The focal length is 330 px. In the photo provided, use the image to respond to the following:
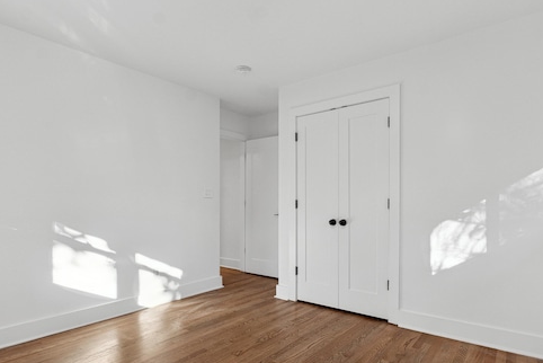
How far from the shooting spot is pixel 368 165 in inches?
133

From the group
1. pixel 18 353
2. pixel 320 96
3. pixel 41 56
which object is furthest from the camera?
pixel 320 96

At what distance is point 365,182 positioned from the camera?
3397 mm

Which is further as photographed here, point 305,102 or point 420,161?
point 305,102

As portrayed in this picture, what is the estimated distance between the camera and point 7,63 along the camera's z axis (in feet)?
9.30

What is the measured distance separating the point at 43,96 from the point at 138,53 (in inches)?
36.4

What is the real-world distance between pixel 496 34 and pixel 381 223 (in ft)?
6.10

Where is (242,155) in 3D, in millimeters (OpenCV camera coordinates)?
(-479, -434, 5609)

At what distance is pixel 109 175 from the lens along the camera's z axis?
346 centimetres

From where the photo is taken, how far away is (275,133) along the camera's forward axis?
5342 millimetres

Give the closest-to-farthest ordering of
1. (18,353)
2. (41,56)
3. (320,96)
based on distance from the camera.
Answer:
1. (18,353)
2. (41,56)
3. (320,96)

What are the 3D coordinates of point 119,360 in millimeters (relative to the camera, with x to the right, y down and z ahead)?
(-1131, 1339, 2411)

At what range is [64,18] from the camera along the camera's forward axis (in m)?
2.72

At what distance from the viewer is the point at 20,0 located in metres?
2.49

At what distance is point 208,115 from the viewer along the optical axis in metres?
4.54

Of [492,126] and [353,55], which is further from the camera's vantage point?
[353,55]

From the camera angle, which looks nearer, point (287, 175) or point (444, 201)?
point (444, 201)

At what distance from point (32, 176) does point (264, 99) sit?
9.50ft

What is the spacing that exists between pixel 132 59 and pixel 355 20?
2212 millimetres

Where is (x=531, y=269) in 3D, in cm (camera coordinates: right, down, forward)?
(200, 68, 245)

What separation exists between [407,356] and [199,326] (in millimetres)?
1846

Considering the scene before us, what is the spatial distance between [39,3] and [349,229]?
3256 mm

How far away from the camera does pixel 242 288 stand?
4527 mm
